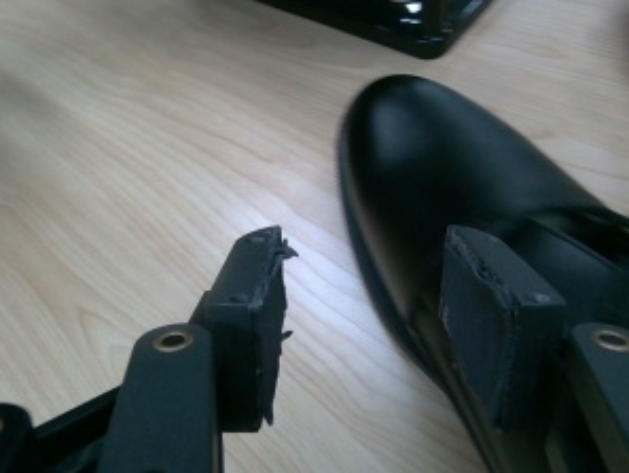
Input: Would you say the point at (549, 119) lies more than 590 millimetres from where the camera is?
Output: Nope.
Input: Would you say the point at (473, 151) lies more than 360 millimetres from where the camera is?
Output: Nope.
Input: Would you say the point at (263, 177) lies more than 500 millimetres from where the camera is?
Output: Nope.
Input: Would you say the point at (253, 287) lies more than 60 millimetres from where the camera is?
Output: Yep.
